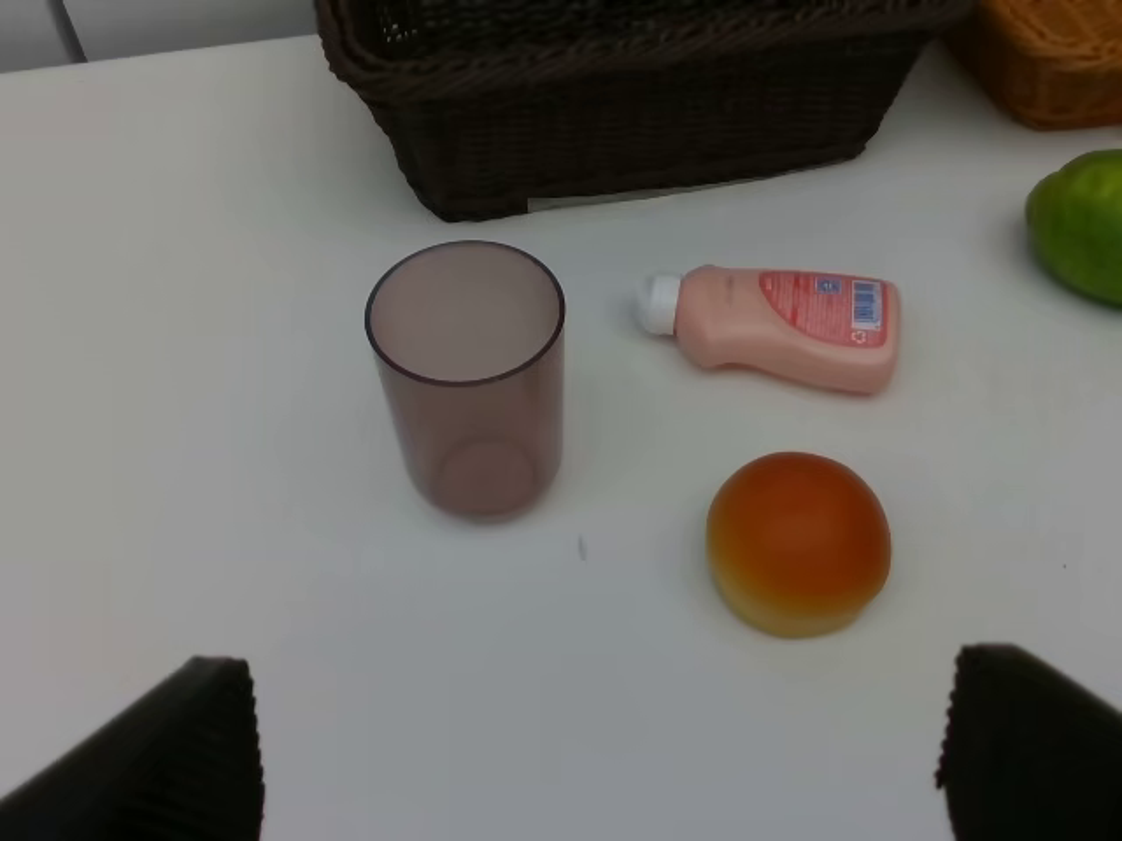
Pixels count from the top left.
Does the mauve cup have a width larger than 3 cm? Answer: Yes.
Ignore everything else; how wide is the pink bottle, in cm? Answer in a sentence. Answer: Side to side, the width of the pink bottle is about 4.2 cm.
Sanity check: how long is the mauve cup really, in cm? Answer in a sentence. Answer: The real-world length of the mauve cup comes to approximately 10.7 cm.
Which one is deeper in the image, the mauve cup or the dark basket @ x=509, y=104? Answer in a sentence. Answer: Seen from the camera, of the dark basket @ x=509, y=104 and the mauve cup the further one is the dark basket.
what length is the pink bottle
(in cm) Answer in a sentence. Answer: The estimated length of the pink bottle is 11.1 cm.
